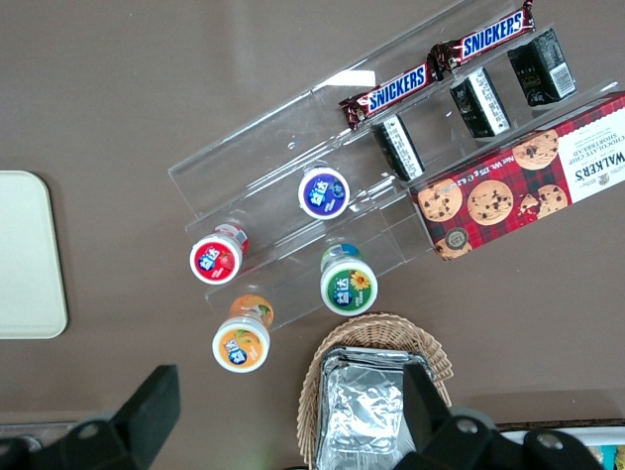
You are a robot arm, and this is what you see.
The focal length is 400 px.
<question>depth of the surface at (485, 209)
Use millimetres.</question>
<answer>Roughly 384 millimetres.</answer>
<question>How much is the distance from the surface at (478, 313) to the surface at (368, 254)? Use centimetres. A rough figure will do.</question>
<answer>Roughly 22 centimetres.</answer>
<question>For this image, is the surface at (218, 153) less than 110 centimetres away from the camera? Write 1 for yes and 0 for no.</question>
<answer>1</answer>
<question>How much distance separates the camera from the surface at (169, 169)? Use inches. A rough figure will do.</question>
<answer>Roughly 22 inches.</answer>
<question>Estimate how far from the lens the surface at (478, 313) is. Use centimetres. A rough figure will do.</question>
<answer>Roughly 61 centimetres.</answer>
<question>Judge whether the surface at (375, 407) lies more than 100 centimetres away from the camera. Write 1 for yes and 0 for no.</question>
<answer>0</answer>
